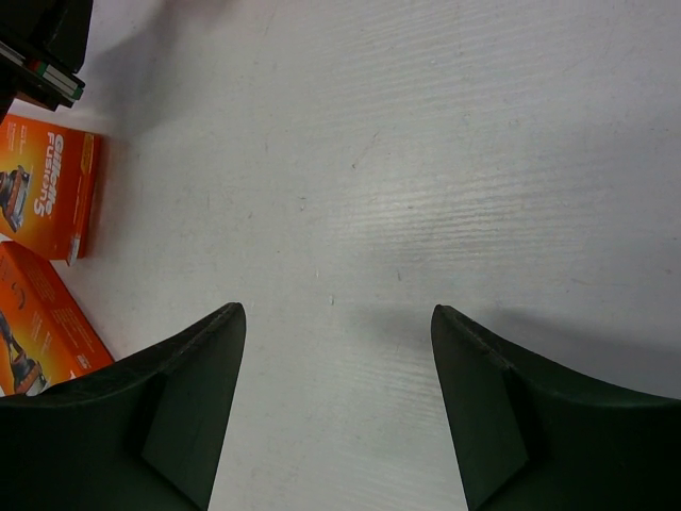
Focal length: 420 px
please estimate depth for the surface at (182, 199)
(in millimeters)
271 mm
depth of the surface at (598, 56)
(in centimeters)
15.5 cm
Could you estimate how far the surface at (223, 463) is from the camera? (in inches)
10.0 in
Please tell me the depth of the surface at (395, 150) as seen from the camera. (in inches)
7.7 in
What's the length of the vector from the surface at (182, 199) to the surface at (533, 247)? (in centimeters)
21.0 cm
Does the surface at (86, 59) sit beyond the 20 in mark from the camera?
no
